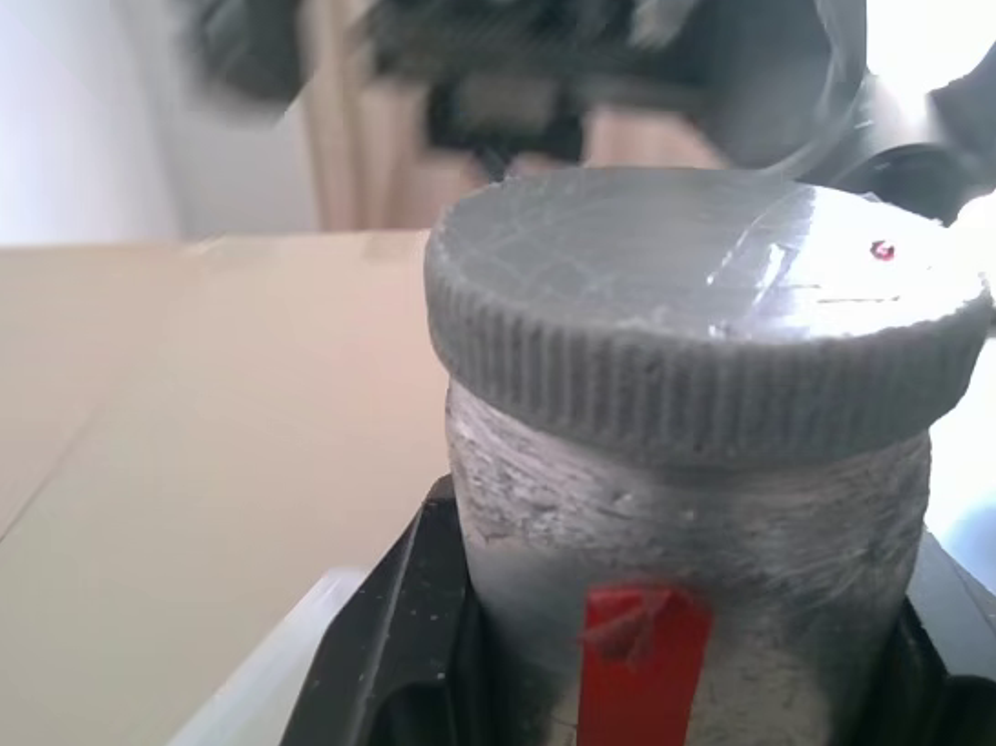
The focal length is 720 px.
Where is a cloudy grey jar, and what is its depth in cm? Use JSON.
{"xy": [705, 363], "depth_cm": 5.2}
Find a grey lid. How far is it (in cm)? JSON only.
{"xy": [622, 336], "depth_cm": 5.2}
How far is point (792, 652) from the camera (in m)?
0.060
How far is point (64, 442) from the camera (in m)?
0.372
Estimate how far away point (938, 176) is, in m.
0.286
